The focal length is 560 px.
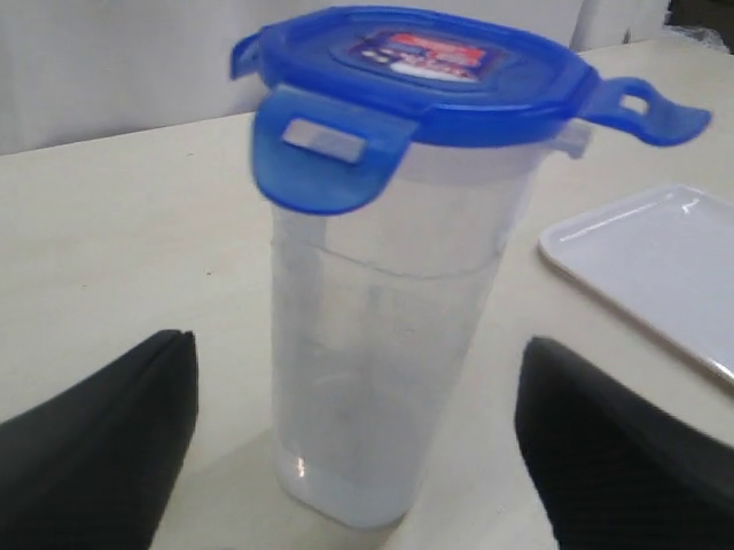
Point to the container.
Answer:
[380, 366]

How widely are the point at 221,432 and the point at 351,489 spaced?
0.209 feet

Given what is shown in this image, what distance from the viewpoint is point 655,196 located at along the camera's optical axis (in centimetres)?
46.2

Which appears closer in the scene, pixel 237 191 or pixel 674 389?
pixel 674 389

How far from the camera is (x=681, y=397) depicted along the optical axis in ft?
0.946

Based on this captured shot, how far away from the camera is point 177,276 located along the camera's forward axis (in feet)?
1.078

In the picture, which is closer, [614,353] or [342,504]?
[342,504]

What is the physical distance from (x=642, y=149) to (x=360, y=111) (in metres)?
0.521

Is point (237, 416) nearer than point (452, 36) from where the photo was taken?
No

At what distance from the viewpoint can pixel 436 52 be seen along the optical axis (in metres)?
0.150

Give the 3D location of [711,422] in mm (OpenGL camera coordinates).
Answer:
(168, -84, -277)

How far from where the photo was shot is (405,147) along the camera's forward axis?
11.0 centimetres

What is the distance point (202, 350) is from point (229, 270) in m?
0.065

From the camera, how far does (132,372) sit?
0.093 metres

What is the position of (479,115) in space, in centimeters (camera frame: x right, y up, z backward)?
(2.3, 2.7, -11.4)

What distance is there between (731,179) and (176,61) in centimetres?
50.0

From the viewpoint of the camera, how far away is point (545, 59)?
0.501 ft

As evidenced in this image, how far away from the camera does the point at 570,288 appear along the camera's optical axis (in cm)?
35.5
